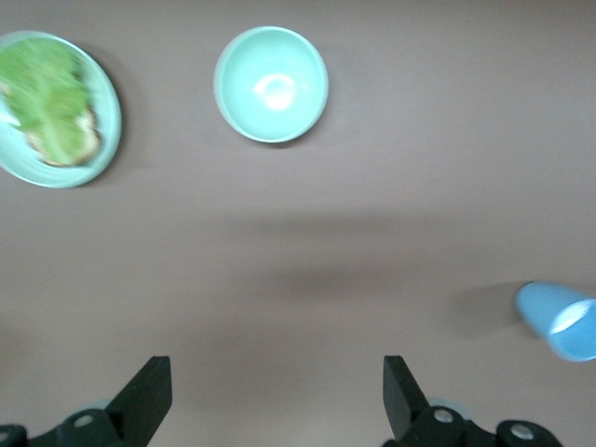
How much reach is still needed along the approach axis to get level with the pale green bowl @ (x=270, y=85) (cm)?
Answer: Along the gripper's pointing direction, the pale green bowl @ (x=270, y=85) lies ahead of the fingertips by 33.5 centimeters.
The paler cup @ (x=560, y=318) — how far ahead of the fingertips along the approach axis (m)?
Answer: In the pointing direction, the distance still to close between the jaws and the paler cup @ (x=560, y=318) is 0.266 meters.
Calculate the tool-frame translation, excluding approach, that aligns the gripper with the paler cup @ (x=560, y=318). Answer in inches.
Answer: To center the paler cup @ (x=560, y=318) on the tool axis, the gripper moves 12.8 inches right and 2.9 inches down.
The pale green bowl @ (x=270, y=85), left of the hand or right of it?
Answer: To center on the pale green bowl @ (x=270, y=85), the arm must translate left.
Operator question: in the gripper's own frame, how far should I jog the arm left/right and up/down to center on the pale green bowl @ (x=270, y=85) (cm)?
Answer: In the tool frame, pointing the fingers straight at the pale green bowl @ (x=270, y=85) calls for a shift of 3.1 centimeters left and 22.3 centimeters up.
